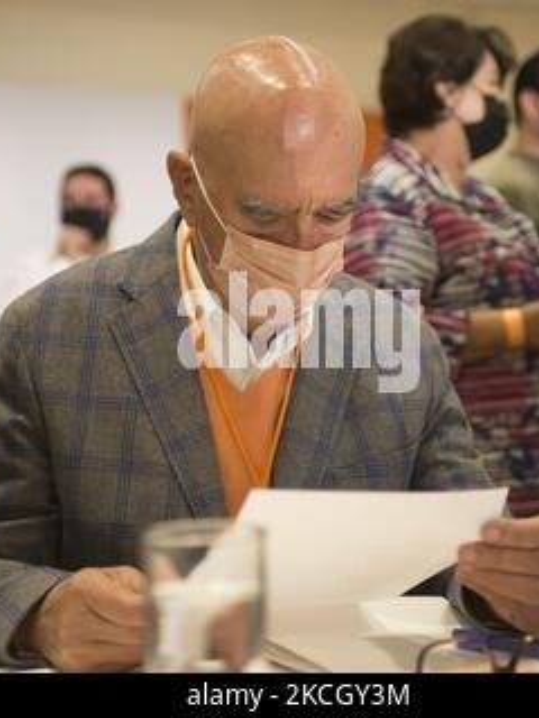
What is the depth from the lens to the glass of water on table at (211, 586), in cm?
91.0
